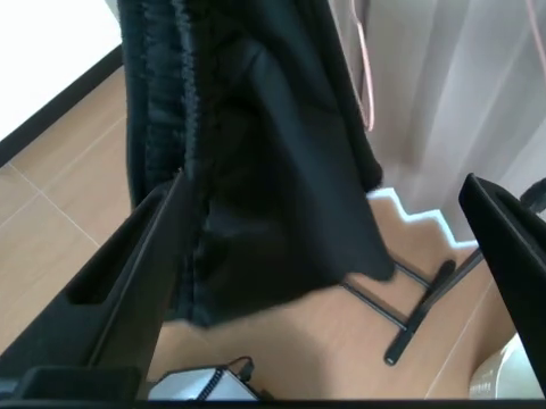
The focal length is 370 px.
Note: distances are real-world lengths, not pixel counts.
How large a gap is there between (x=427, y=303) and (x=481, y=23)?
776 millimetres

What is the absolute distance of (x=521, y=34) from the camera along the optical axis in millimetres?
627

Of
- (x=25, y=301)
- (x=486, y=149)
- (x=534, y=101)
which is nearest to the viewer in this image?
(x=534, y=101)

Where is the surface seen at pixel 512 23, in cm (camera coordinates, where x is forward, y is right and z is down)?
(62.1, 42.8, -32.5)

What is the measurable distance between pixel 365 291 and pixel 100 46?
1.759 m

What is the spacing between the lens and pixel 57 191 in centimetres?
165.7

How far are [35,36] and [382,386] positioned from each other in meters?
1.966

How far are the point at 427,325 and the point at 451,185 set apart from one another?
47.4 centimetres

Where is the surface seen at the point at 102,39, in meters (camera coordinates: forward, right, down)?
(1.919, -0.853, -0.837)

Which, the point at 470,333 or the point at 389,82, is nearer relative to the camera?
the point at 389,82

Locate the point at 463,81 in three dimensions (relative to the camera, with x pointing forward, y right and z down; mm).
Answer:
(774, 418, -271)

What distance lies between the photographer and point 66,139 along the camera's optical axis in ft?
5.855

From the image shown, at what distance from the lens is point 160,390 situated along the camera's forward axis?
971 mm

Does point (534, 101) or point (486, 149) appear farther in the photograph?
point (486, 149)

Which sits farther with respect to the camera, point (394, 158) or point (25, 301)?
point (25, 301)

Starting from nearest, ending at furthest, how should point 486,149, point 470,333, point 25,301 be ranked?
point 486,149 → point 470,333 → point 25,301

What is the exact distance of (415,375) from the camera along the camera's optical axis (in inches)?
44.90

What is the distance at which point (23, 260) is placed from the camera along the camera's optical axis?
60.30 inches

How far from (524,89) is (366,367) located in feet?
3.027

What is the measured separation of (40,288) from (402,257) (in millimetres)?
1370

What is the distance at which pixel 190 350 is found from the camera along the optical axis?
4.224ft

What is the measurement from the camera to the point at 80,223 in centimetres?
157.0

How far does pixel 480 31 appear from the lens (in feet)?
2.168
